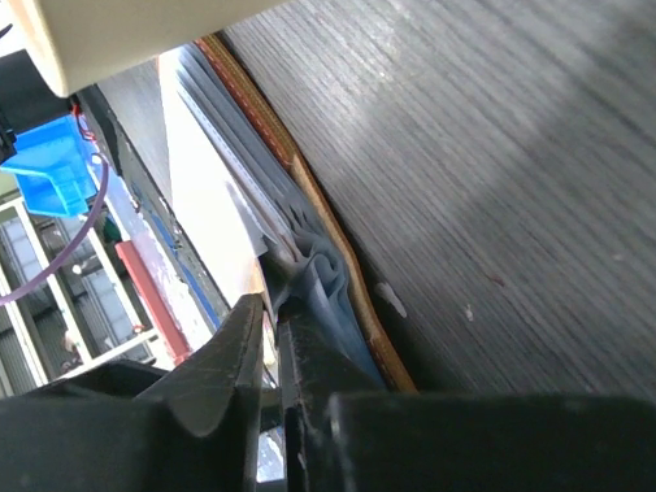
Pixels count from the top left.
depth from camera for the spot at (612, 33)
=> The spot at (612, 33) sits about 5.2 cm away.
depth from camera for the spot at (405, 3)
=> The spot at (405, 3) sits about 7.3 cm away.
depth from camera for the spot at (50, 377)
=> The spot at (50, 377) sits about 369.1 cm away.
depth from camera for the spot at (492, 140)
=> The spot at (492, 140) sits about 7.1 cm away.
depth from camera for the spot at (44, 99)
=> The spot at (44, 99) sits about 43.6 cm away.
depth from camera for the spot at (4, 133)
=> The spot at (4, 133) sits about 43.4 cm away.
